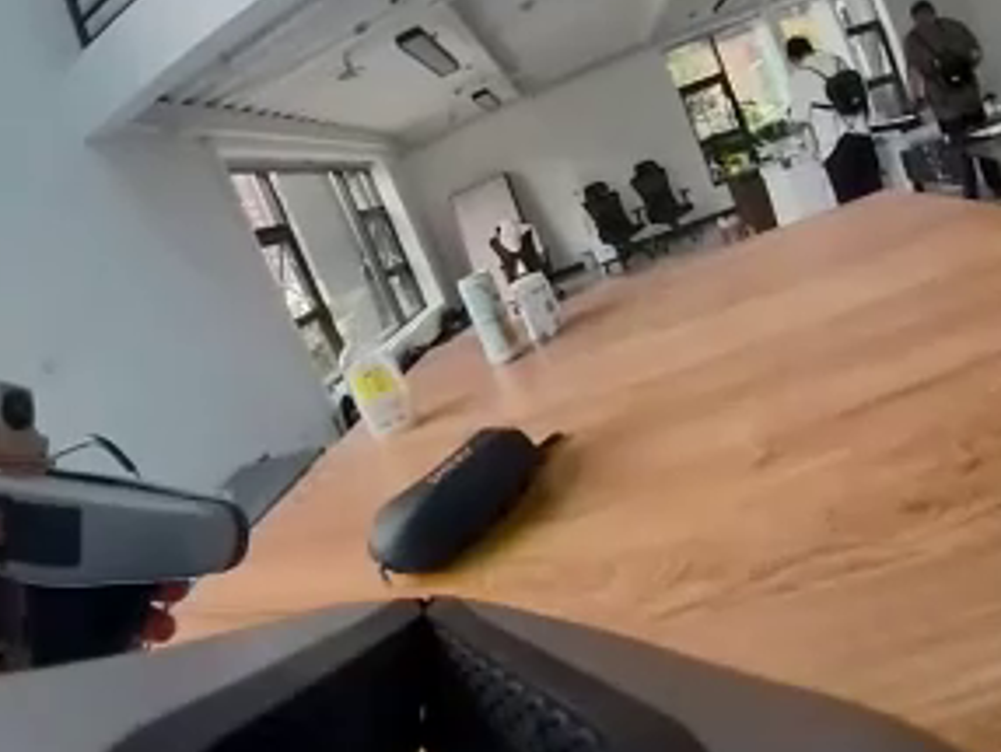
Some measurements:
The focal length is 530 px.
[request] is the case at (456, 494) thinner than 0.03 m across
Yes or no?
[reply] No.
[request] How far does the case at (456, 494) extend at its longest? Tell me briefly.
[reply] Tip to tip, the case at (456, 494) measures about 0.161 m.
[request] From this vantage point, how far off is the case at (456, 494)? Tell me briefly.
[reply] The case at (456, 494) is at a depth of 0.378 m.
